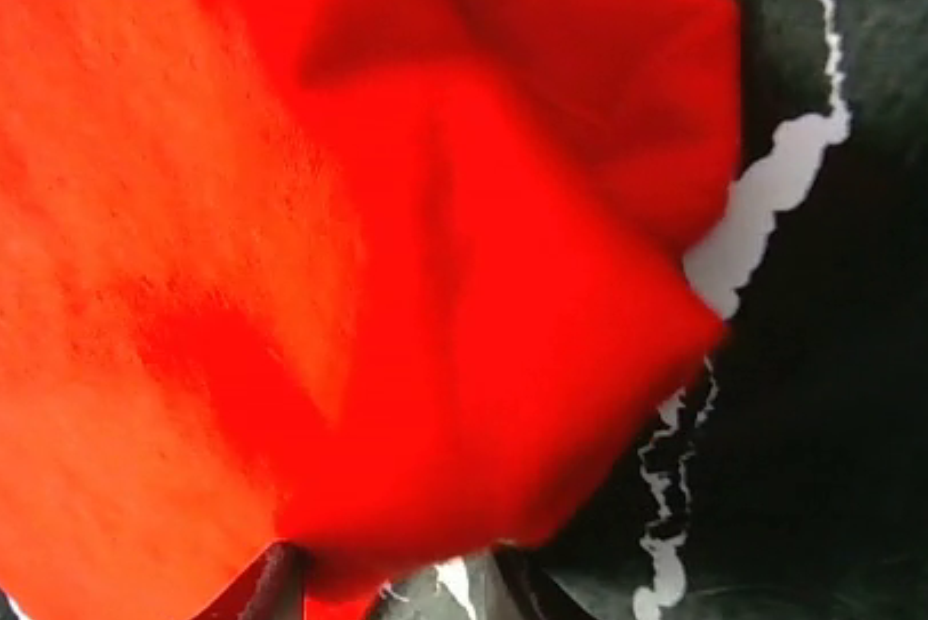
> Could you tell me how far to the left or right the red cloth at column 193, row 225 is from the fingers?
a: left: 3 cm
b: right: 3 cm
a
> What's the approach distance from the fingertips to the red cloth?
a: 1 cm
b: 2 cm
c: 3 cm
c
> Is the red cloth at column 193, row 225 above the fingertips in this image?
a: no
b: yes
b
